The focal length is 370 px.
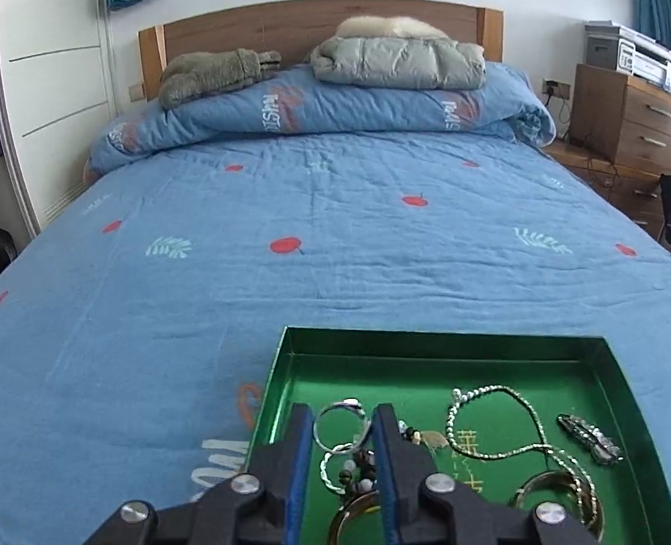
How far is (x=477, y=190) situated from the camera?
2.240 feet

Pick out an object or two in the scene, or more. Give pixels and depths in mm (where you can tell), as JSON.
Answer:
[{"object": "bed", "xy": [325, 224], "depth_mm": 546}, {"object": "silver chain", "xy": [497, 422]}, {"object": "shallow green tray", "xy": [641, 441], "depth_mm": 189}, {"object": "grey jacket", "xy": [401, 61], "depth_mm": 975}, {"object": "dark clip", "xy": [590, 439], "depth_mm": 215}, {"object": "bead bracelet", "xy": [357, 467]}]

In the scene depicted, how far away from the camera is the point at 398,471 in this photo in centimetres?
8.0

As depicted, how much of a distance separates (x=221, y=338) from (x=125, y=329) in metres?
0.127

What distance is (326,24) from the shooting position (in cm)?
127.4

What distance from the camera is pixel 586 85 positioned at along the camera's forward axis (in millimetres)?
1315

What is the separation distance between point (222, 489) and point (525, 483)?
21.9cm

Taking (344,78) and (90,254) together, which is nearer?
(90,254)

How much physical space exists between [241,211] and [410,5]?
1285 millimetres

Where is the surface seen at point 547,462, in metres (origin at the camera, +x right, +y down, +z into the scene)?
(0.160, 0.137, 0.214)

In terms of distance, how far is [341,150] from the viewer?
904 millimetres

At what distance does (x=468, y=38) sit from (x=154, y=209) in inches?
56.09

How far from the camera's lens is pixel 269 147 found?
97.3 cm

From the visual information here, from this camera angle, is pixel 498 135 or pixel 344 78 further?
pixel 498 135

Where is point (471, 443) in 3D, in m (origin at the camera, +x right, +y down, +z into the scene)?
(0.101, 0.124, 0.237)

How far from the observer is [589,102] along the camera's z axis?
132.9 cm

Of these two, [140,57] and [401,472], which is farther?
[140,57]

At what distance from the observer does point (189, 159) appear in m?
0.954
